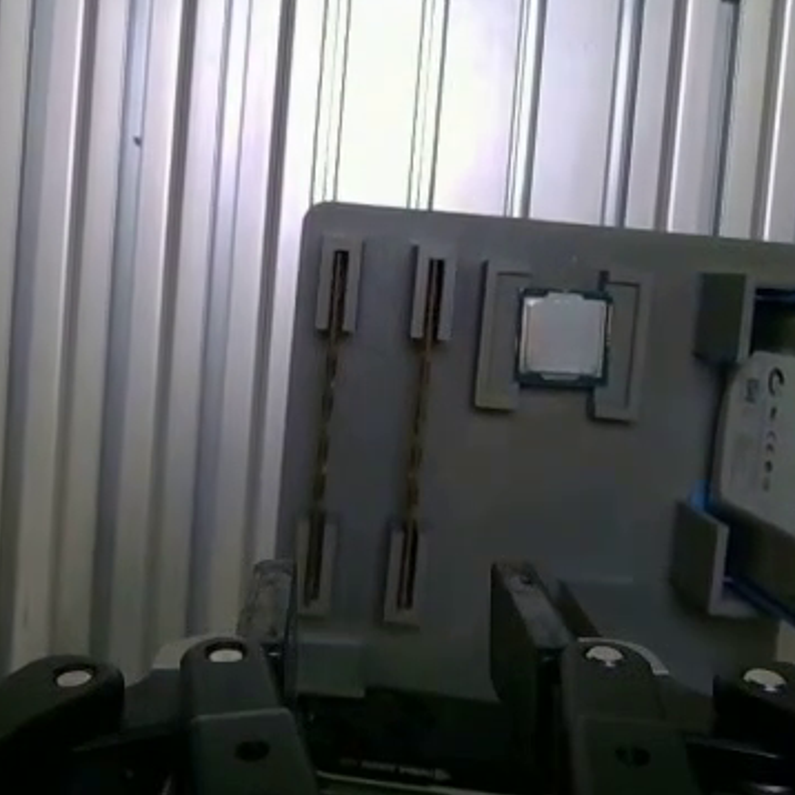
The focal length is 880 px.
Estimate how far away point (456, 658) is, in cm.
35.5
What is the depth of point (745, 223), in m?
0.353
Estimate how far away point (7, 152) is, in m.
0.354
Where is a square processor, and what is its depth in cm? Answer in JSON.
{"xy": [560, 323], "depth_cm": 33.7}
